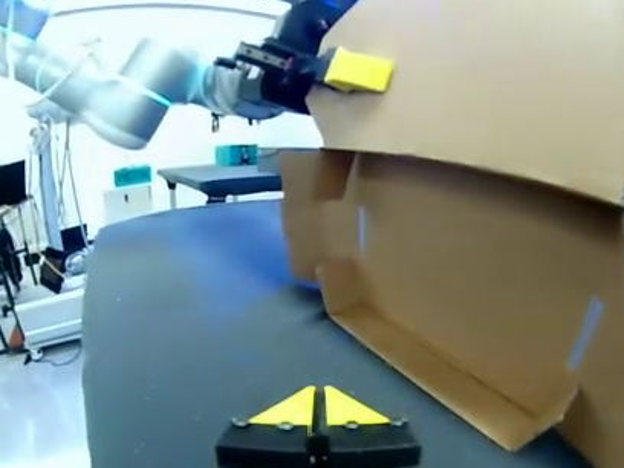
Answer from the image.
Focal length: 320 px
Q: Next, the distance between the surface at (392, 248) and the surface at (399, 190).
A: It's about 4.7 cm.
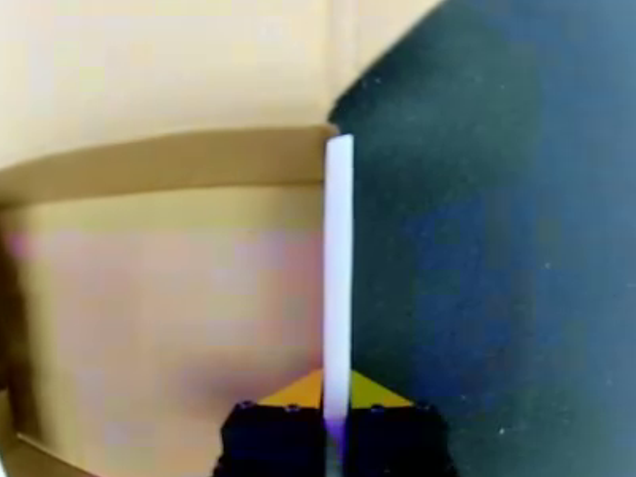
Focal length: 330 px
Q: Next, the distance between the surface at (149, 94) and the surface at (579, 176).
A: It's about 18.3 cm.
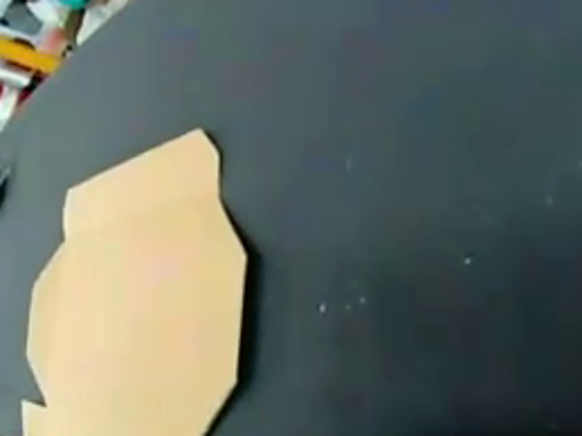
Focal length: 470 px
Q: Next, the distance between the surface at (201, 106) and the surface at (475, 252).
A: It's about 19.5 cm.
